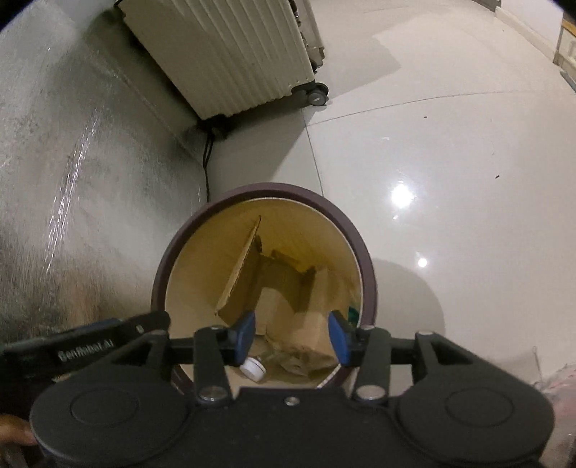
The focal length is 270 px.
**Question:** Check if point (138, 454) is closer to camera than point (400, 163). Write 1 for yes and 0 for no.
**Answer:** 1

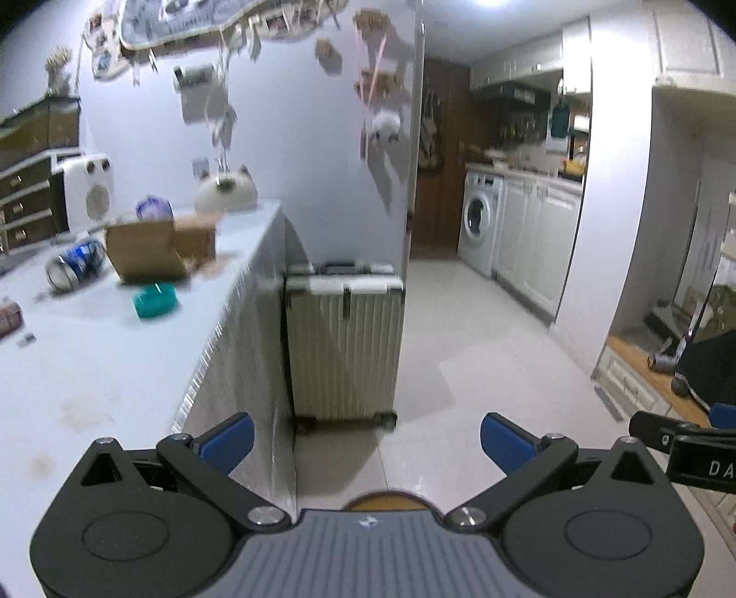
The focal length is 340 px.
**Question:** Check if point (622, 430) is closer to camera than point (565, 519). Write 1 for yes and 0 for no.
**Answer:** 0

